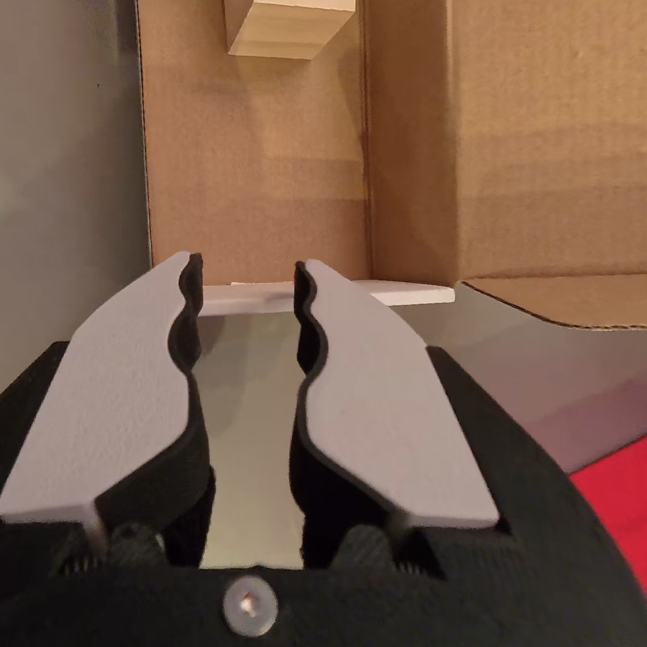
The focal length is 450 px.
How far away does the spot at pixel (537, 71) sit from the point where this was shot? -> The estimated depth of the spot at pixel (537, 71) from the camera is 16.2 cm.
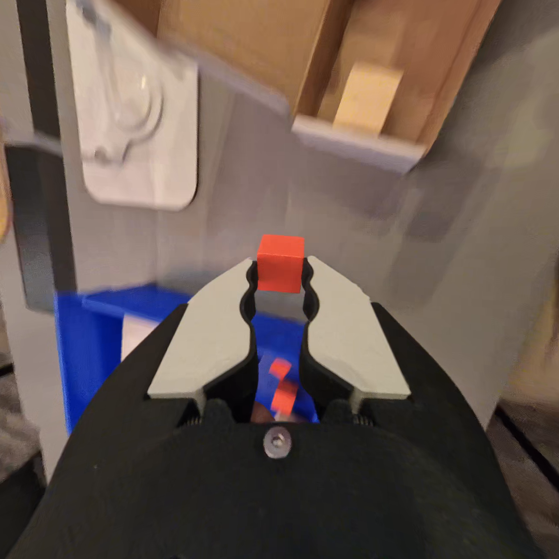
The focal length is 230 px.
How far away does the wooden cube at pixel (366, 102) sit from the point where this was shot? -> The estimated depth of the wooden cube at pixel (366, 102) from the camera is 18.7 cm.
